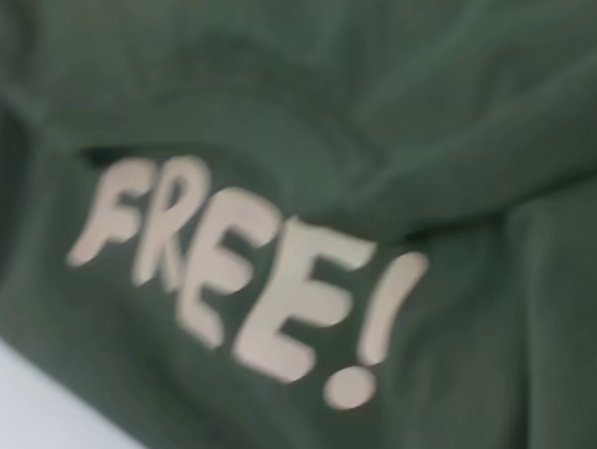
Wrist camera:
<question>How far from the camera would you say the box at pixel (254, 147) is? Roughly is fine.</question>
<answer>I can't spot any box.</answer>
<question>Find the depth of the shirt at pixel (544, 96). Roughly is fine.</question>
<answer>10 in</answer>
